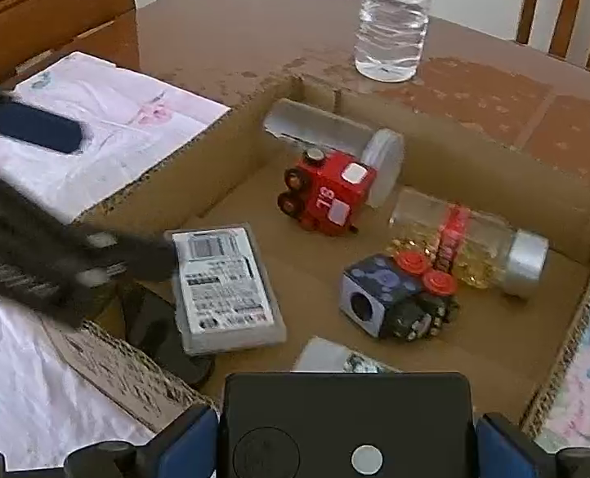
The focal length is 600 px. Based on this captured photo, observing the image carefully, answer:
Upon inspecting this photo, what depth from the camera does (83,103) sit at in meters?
0.54

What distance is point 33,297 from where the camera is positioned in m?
0.17

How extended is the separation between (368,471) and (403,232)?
24.0 centimetres

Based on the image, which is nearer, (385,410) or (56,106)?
(385,410)

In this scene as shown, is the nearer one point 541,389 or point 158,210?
point 541,389

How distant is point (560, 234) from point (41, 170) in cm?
39.7

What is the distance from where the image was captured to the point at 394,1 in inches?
19.72

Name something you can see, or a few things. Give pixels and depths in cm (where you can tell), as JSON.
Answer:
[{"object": "grey labelled case", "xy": [226, 288], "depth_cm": 33.4}, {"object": "open cardboard box", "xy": [582, 296]}]

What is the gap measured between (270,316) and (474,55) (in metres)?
0.42

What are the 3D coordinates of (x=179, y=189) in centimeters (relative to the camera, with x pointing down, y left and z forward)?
(-3.1, 7.3, 37.8)

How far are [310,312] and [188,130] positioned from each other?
0.22 meters

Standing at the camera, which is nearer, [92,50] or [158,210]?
[158,210]

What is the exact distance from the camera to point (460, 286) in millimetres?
361

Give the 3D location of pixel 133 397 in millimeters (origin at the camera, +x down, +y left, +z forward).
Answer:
(78, 82, 290)

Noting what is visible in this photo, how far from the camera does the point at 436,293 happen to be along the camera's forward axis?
32.0cm

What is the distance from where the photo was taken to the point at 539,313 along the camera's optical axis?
34.5 cm

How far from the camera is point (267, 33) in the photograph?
63.8 cm

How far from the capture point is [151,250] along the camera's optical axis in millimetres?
228
